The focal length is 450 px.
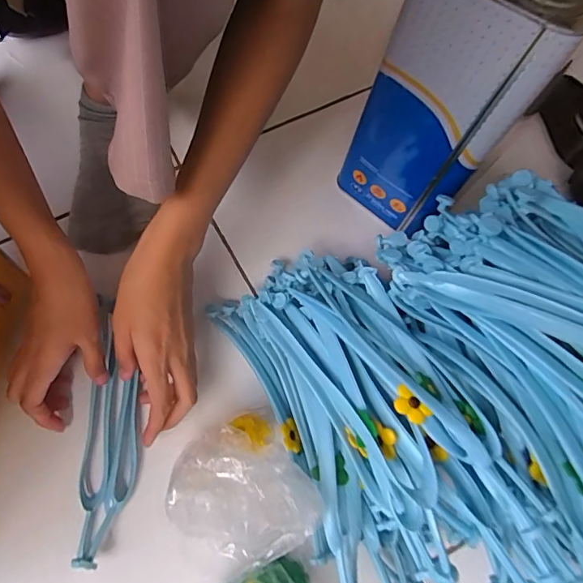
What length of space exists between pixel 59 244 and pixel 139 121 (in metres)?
0.137

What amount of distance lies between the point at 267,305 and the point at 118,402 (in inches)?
5.95

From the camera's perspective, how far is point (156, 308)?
0.326 m

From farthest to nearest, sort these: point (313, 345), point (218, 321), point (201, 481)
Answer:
point (218, 321) > point (313, 345) > point (201, 481)

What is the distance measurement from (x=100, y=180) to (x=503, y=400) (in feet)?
1.213

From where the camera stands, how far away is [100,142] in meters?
0.402

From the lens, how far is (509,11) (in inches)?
10.06

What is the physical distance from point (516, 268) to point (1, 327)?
15.03 inches

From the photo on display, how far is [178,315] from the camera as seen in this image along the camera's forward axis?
33.9 centimetres

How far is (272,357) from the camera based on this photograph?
38.7 centimetres

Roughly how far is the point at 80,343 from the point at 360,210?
0.965 feet

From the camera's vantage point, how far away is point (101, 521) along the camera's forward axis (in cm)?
34.8

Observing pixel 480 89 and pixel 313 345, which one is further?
pixel 313 345

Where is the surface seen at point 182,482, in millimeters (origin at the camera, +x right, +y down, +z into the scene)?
(-73, 118, 300)

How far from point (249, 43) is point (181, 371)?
0.239 m

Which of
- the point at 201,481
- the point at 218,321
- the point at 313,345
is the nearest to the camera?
the point at 201,481

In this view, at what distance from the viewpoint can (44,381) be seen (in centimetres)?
32.3

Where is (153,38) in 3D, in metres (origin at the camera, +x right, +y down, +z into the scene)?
(-0.062, -0.115, 0.183)

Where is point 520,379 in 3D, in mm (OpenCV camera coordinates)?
(135, 50, 321)

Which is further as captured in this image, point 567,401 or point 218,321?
point 218,321

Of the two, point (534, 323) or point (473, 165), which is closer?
point (534, 323)

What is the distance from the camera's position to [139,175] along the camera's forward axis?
25.6 cm

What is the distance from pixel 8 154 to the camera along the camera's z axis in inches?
11.06
